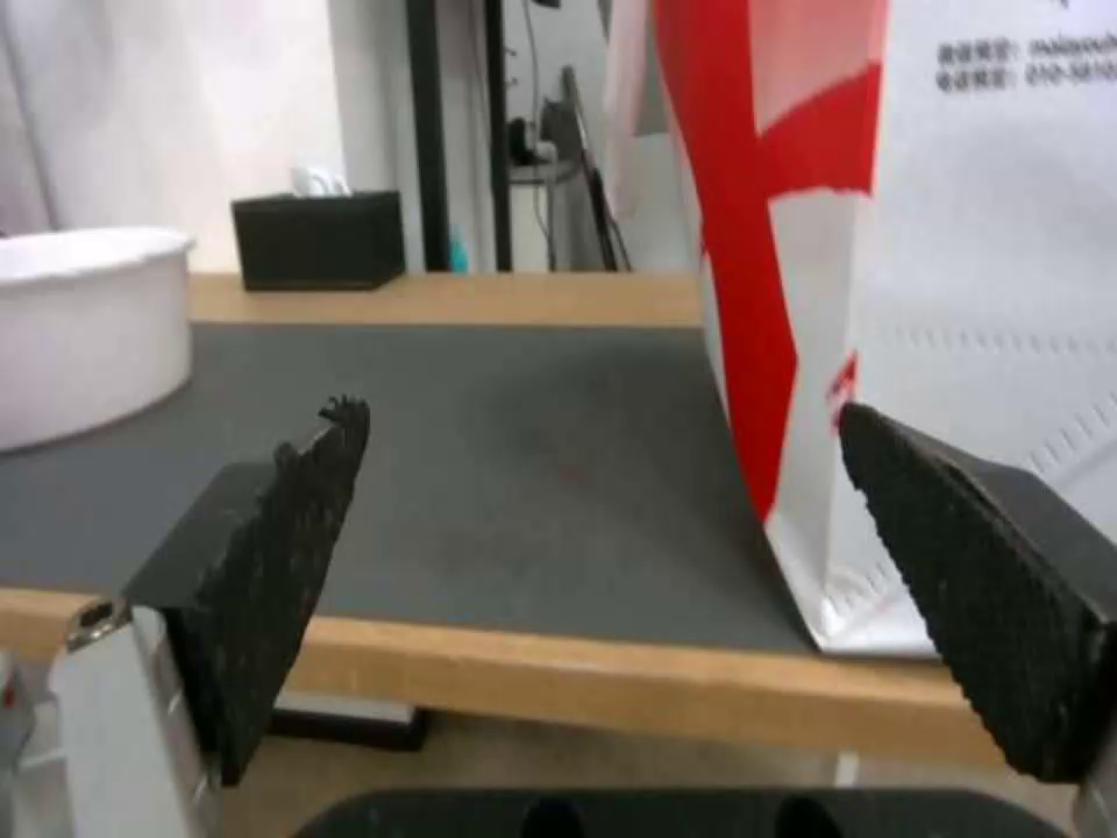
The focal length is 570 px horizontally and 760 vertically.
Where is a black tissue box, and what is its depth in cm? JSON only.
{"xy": [339, 240], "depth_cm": 78.9}
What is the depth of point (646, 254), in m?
3.147
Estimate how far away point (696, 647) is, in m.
0.265
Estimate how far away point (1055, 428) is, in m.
0.208
